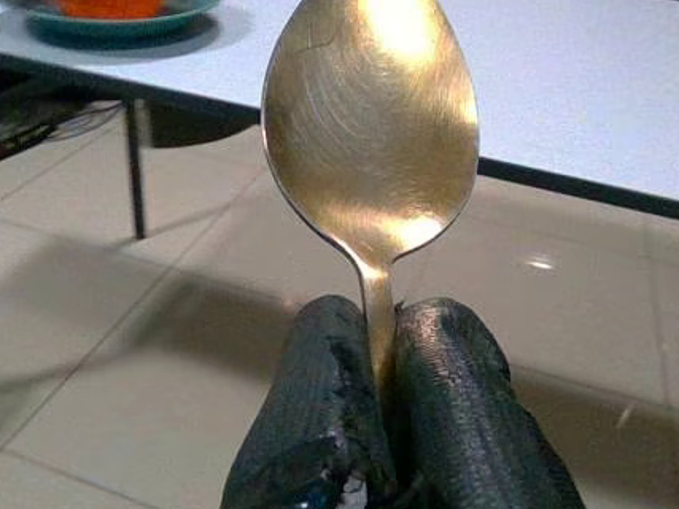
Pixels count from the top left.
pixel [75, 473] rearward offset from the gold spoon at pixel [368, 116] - 81 centimeters
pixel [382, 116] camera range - 11 centimeters
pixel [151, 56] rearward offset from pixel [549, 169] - 11 centimeters
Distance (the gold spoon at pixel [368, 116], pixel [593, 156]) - 37 centimeters
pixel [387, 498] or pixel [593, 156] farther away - pixel [593, 156]
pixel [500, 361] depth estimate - 8 centimeters
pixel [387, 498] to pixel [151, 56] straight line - 53 centimeters
